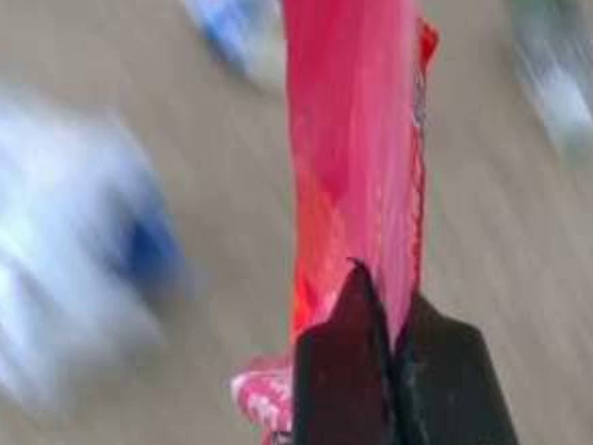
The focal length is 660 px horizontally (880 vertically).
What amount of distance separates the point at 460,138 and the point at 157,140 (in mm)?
226

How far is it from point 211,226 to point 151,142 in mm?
89

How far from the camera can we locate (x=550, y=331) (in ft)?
1.228

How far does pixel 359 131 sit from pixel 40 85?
44.4 cm

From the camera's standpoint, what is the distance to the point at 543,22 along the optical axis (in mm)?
547

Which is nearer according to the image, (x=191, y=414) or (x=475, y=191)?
(x=191, y=414)

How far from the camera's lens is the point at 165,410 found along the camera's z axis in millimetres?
327

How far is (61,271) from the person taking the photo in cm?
32.3

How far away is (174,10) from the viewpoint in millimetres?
622

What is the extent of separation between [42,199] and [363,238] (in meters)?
0.254

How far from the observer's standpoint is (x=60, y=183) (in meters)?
0.350

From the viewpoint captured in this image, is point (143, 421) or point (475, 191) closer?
point (143, 421)

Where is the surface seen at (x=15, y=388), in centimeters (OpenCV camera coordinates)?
(-14.0, 6.3, 32.6)

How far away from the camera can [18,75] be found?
0.531 meters

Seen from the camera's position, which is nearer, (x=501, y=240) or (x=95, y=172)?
(x=95, y=172)

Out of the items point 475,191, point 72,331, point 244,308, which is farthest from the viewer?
point 475,191

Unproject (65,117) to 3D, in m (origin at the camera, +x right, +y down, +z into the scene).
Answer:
(-0.169, -0.057, 0.495)

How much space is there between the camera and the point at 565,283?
40.3cm

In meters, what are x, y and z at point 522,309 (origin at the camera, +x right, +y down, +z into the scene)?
(0.136, 0.039, 0.385)

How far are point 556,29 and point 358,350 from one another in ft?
1.592

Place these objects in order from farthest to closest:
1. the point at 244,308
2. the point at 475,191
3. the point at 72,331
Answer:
the point at 475,191, the point at 244,308, the point at 72,331

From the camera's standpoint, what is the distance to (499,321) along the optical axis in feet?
1.238

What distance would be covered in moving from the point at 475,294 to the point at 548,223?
3.40 inches
